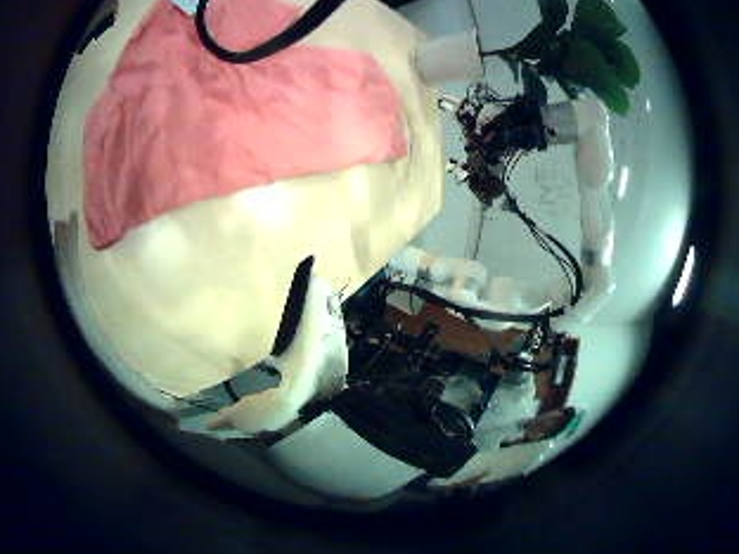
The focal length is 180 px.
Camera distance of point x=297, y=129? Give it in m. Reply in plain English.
I'd estimate 0.178 meters.

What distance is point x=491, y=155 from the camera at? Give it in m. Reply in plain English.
It's 0.211 meters away.

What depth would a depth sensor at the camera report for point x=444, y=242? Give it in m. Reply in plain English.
Looks like 1.448 meters.

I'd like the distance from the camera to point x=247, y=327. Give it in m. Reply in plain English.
That's 0.310 meters.

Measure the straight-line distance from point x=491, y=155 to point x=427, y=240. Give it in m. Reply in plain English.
It comes to 1.360 meters.

